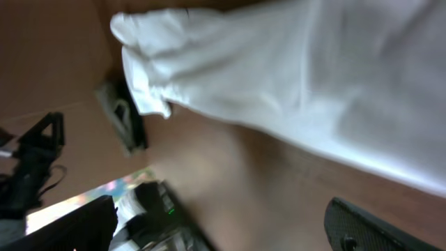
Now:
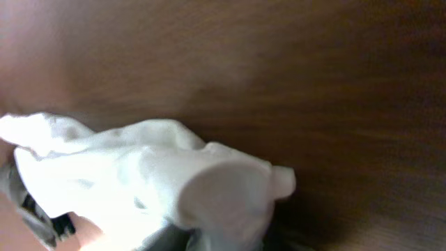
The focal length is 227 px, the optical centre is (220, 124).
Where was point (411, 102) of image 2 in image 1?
out of view
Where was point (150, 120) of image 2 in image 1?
out of view
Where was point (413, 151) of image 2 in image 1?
out of view
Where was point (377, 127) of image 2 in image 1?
out of view
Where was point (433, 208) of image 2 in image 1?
out of view
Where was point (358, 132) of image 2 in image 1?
out of view
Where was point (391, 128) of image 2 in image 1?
out of view
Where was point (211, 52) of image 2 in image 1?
out of view
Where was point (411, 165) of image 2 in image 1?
out of view
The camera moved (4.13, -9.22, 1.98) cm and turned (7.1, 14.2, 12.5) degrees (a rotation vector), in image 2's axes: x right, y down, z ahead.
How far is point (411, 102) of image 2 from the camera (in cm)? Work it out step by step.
Match in image 1: out of view, so can't triangulate
Depth ≈ 4.8 cm
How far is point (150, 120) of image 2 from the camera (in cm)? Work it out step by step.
Match in image 1: out of view, so can't triangulate
Depth ≈ 11.9 cm
